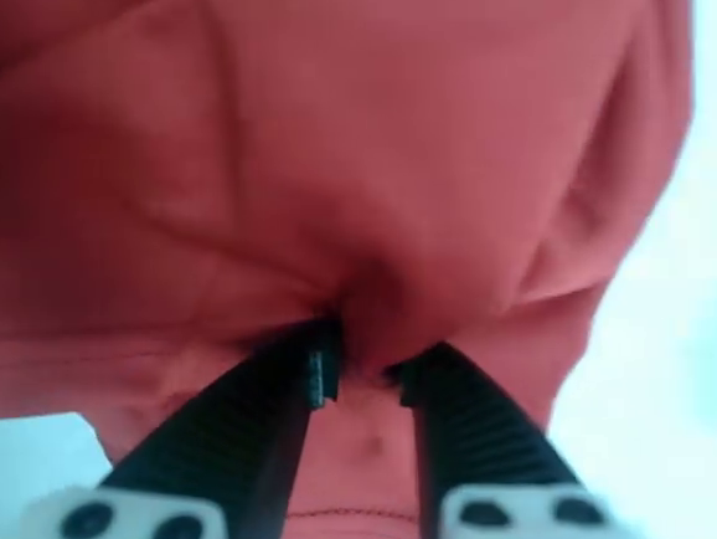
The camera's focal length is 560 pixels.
Q1. The spot at x=175, y=463 closer than the spot at x=687, y=416?
A1. yes

Q2. Need to know if the spot at x=710, y=37 is further from the camera than the spot at x=695, y=334.
A2. no

Q3. What is the distance between the camera and the spot at x=421, y=368? Roughly is fine. Tell me briefly.
A3. From the viewpoint of this photo, the spot at x=421, y=368 is 5 in away.

Q4. Is the spot at x=591, y=508 nearer than 8 in to the camera or not?
A4. yes

Q5. What distance is the spot at x=76, y=447 from the camera at? Roughly is fine. Tell me briefly.
A5. From the viewpoint of this photo, the spot at x=76, y=447 is 6 in away.

